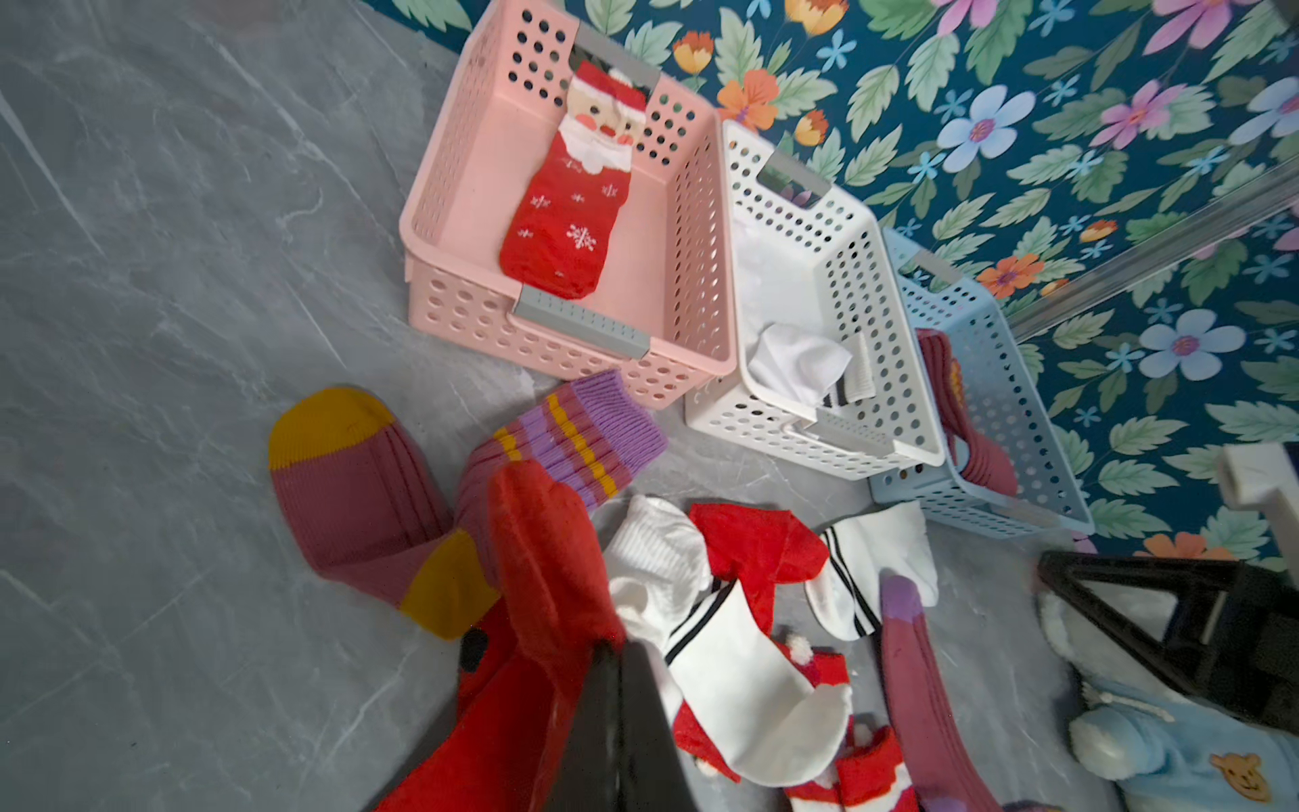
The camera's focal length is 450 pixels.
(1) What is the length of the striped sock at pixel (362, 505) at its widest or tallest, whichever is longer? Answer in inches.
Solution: Roughly 5.4 inches
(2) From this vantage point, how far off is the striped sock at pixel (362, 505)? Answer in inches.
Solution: Roughly 9.4 inches
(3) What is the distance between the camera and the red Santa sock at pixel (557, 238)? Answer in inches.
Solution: Roughly 14.5 inches
